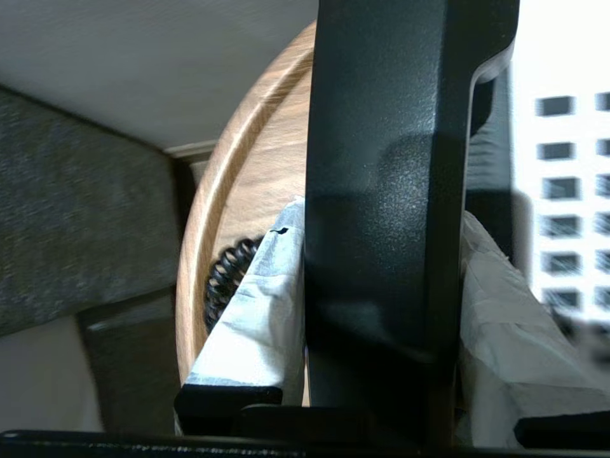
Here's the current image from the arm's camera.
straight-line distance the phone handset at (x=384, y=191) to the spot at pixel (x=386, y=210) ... 0.5 centimeters.
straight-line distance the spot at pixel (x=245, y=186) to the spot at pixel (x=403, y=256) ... 15.4 centimeters.
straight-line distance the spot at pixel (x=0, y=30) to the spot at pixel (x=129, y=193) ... 29.3 centimeters.
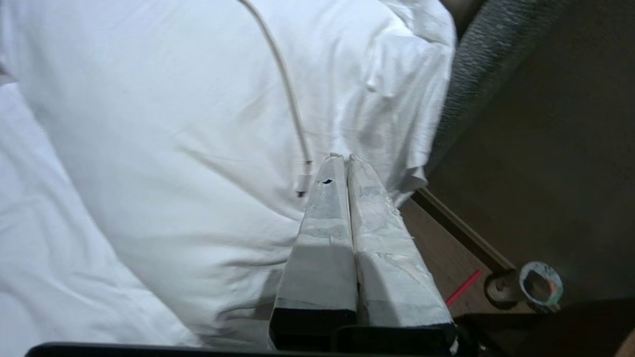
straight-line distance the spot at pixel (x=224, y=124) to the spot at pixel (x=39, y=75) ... 24.3 centimeters.
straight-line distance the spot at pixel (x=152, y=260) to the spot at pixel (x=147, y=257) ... 0.6 centimeters.
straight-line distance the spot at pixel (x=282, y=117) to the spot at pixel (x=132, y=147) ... 15.0 centimeters.
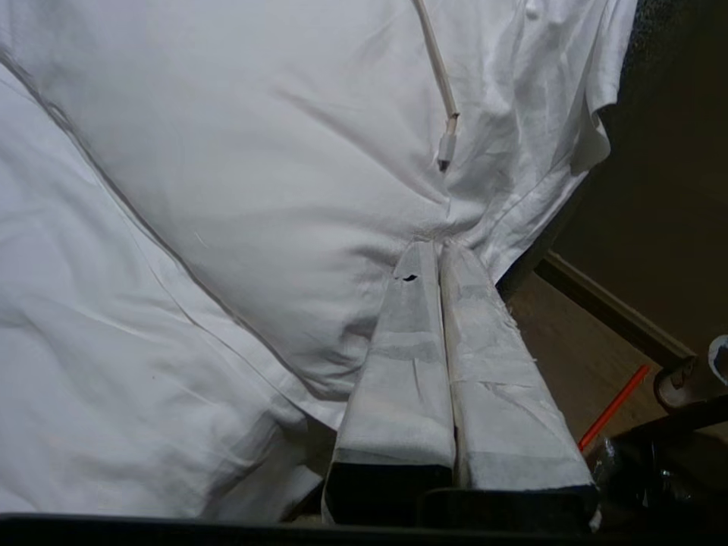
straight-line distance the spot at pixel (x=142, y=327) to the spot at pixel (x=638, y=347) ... 94.0 centimeters.
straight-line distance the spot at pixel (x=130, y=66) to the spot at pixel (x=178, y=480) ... 29.1 centimeters.
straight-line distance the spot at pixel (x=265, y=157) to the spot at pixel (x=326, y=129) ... 4.5 centimeters.
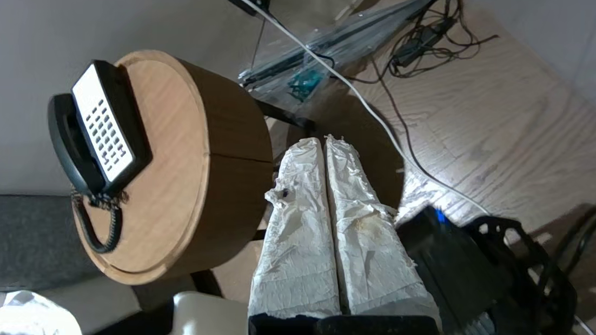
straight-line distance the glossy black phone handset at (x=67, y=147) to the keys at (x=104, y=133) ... 7.2 centimeters.
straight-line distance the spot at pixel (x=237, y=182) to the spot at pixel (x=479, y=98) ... 65.0 centimeters.
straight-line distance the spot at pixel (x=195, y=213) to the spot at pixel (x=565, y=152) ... 79.0 centimeters.
